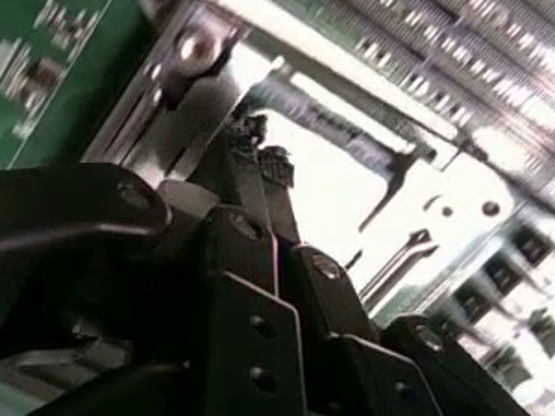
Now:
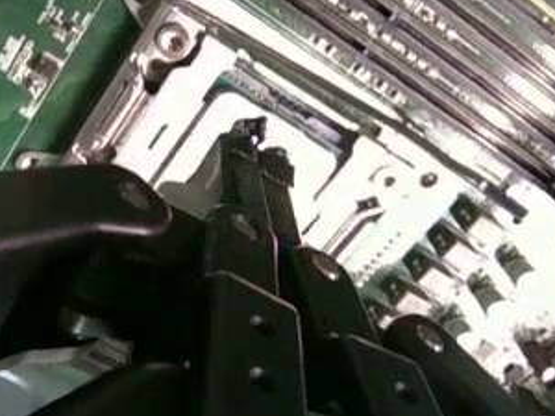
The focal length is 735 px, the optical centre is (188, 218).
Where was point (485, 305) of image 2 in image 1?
[550, 351]
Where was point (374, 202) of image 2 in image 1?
[426, 235]
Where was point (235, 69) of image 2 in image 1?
[269, 81]
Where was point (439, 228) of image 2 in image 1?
[499, 263]
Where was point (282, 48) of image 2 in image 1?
[323, 57]
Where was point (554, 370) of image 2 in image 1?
out of view
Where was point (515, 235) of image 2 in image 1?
out of view
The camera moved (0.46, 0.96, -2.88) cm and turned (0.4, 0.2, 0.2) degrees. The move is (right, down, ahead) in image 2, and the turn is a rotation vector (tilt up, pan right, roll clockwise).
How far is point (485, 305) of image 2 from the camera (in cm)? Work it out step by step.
Same point in image 1: (550, 351)
Lens distortion: small
With the camera's turn undone = (550, 351) rotated by (-0.4, -0.2, -0.2) degrees = (548, 355)
Disparity in x = 548 − 485 = 63 px
Pixels from centre = 548 − 188 = 360 px
Depth = (focal length × move right − pixels from centre × move ahead) / disparity = (735 × 0.46 − 360 × (-2.88)) / 63 = (338.1 − (-1036.8)) / 63 = 1374.9 / 63 = 21.8 cm
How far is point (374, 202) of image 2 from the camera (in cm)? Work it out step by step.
Same point in image 1: (426, 235)
Lens distortion: small
With the camera's turn undone = (426, 235) rotated by (-0.4, -0.2, -0.2) degrees = (423, 239)
Disparity in x = 423 − 374 = 49 px
Pixels from centre = 423 − 188 = 235 px
Depth = (focal length × move right − pixels from centre × move ahead) / disparity = (735 × 0.46 − 235 × (-2.88)) / 49 = (338.1 − (-676.8)) / 49 = 1014.9 / 49 = 20.7 cm
